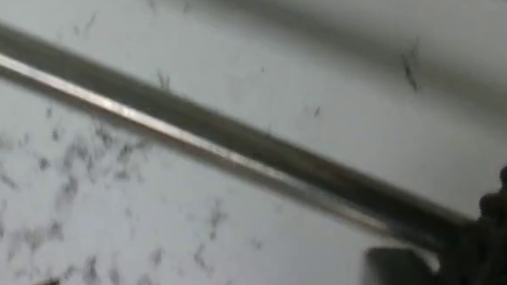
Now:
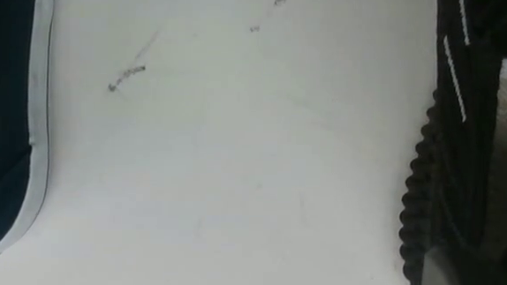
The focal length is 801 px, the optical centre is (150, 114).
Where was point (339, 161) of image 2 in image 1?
out of view
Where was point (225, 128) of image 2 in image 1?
out of view
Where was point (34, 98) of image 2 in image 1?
out of view
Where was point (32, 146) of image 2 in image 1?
out of view
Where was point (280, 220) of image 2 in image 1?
out of view
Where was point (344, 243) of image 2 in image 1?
out of view
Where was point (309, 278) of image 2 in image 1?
out of view
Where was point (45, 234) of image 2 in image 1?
out of view
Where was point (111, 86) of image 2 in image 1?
out of view
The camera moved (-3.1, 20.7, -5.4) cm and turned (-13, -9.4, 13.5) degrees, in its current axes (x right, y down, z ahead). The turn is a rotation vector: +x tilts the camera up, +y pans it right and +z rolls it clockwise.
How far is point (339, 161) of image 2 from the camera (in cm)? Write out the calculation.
Match in image 1: out of view, so can't triangulate
Depth ≈ 30.1 cm
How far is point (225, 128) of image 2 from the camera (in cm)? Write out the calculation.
Match in image 1: out of view, so can't triangulate
Depth ≈ 30.9 cm
